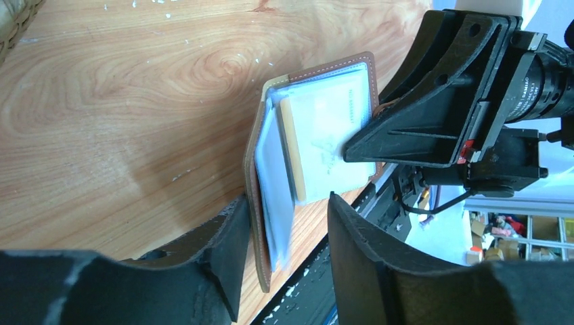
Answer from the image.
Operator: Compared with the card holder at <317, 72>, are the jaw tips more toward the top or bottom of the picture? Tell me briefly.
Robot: The jaw tips are nearer the bottom of the picture than the card holder at <317, 72>.
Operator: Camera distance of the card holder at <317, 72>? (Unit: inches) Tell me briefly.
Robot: It's about 7.2 inches away.
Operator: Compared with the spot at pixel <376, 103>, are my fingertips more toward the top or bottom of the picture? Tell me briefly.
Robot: The fingertips are closer to the bottom edge than the spot at pixel <376, 103>.
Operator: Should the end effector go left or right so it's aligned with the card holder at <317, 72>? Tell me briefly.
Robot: Right, that's it.
